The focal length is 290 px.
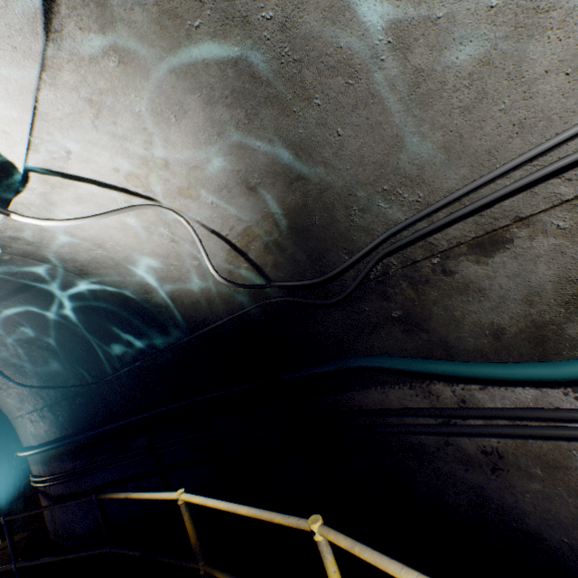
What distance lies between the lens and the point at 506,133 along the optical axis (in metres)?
1.41

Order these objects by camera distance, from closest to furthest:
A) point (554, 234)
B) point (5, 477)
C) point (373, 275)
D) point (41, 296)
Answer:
point (554, 234), point (373, 275), point (41, 296), point (5, 477)

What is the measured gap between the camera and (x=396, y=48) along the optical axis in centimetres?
136

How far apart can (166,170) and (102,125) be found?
0.46 m

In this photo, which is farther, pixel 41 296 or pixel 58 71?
pixel 41 296

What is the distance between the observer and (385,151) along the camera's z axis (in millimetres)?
1730

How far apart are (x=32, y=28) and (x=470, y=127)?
208 centimetres

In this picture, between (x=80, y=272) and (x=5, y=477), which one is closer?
(x=80, y=272)

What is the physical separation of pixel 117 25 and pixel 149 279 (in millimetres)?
2412

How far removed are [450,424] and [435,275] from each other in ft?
3.50

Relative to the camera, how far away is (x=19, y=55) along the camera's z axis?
4.40 ft

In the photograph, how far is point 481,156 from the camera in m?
1.52

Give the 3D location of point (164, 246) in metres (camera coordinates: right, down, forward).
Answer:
(-1.27, -0.44, 2.95)

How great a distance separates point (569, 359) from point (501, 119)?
1275mm

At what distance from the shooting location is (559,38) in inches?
45.2

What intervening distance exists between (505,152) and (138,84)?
203cm

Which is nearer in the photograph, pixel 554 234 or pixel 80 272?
pixel 554 234

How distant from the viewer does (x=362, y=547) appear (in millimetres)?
1133

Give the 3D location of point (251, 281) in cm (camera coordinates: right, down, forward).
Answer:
(-38, -8, 297)

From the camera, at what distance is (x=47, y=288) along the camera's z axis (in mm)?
3494

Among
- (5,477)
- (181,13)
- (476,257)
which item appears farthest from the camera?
(5,477)

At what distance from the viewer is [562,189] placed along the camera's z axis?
1.40 metres

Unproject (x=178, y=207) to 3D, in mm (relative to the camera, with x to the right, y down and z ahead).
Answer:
(-966, -714, 2523)
